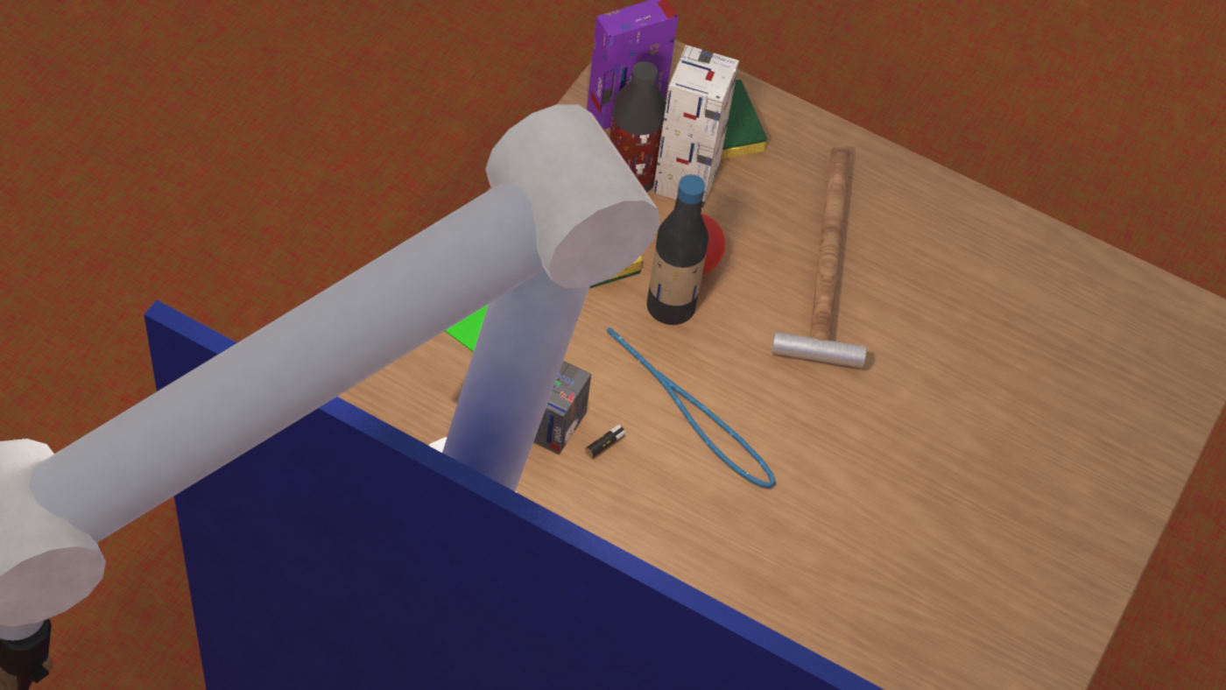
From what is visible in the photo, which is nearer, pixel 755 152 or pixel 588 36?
pixel 755 152

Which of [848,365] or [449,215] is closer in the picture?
[449,215]

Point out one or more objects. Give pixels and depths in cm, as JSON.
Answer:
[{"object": "battery", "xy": [605, 440], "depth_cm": 249.8}, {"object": "hammer", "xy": [826, 280], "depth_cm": 264.2}]

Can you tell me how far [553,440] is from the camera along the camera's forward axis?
248.0 centimetres

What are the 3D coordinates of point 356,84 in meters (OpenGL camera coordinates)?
(-0.438, 0.446, -3.712)

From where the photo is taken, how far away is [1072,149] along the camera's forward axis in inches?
147.95

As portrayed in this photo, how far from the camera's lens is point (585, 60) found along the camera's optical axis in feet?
12.418

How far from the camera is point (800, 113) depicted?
9.279ft

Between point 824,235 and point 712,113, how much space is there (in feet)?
0.744

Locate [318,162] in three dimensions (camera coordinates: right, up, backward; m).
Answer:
(-0.490, 0.303, -3.608)

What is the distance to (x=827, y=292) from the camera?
2632mm

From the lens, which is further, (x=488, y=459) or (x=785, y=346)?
(x=785, y=346)

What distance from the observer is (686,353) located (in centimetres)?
259.5

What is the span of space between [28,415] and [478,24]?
1074 millimetres

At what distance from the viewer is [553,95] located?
373.4 cm

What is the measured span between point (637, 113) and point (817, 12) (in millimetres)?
1371

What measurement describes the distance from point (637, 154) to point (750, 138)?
0.591 feet

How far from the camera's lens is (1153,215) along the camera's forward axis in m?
3.686
